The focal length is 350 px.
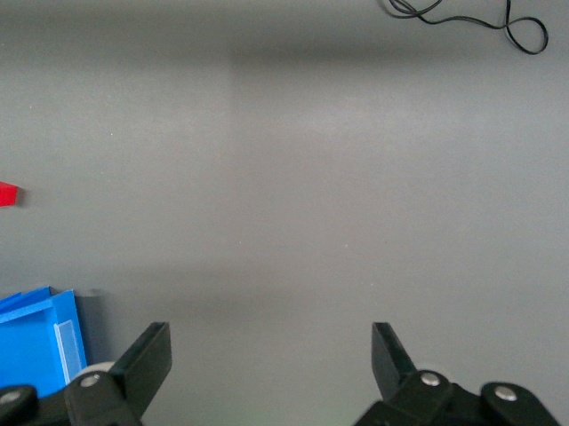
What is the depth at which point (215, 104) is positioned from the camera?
58.8cm

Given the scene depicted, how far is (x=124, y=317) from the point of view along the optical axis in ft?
2.110

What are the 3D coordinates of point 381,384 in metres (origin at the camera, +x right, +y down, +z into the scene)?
(0.037, 0.067, 0.134)

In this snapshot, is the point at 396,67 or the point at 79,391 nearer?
the point at 79,391

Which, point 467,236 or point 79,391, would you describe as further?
point 467,236

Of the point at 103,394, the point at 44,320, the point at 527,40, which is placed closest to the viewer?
the point at 103,394

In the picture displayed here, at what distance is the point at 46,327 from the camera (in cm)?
60.9

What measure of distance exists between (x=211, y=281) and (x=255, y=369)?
19.1cm

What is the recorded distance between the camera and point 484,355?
25.15 inches

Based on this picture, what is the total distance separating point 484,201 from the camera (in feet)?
1.969

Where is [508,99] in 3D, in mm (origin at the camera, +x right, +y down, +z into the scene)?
(373, -194, 575)

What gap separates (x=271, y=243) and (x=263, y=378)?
265 mm

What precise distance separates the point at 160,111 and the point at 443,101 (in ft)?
1.584

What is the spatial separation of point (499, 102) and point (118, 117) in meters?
0.652

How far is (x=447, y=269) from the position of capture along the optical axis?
24.36 inches

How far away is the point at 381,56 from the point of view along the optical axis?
0.571 metres

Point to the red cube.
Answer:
(8, 193)

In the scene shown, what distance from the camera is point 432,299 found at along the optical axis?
62.7 centimetres
